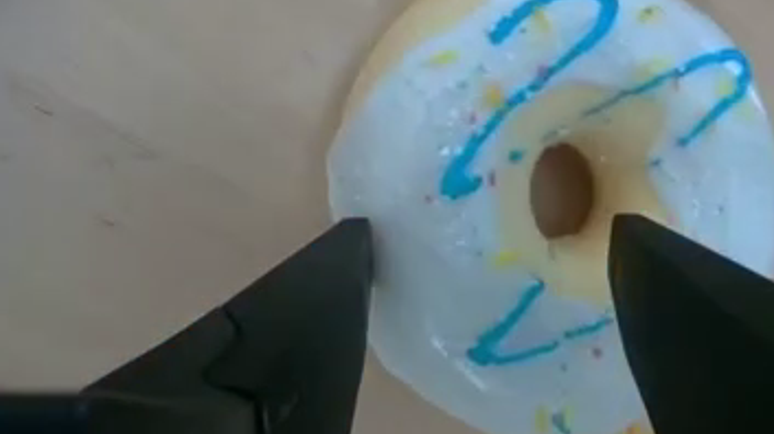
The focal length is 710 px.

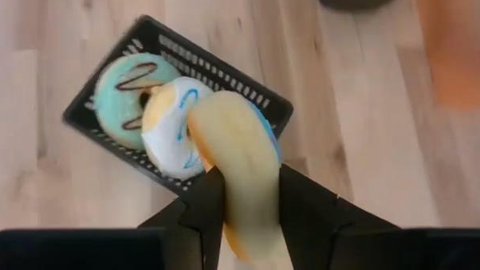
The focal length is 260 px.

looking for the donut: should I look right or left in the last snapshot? left
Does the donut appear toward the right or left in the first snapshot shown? right
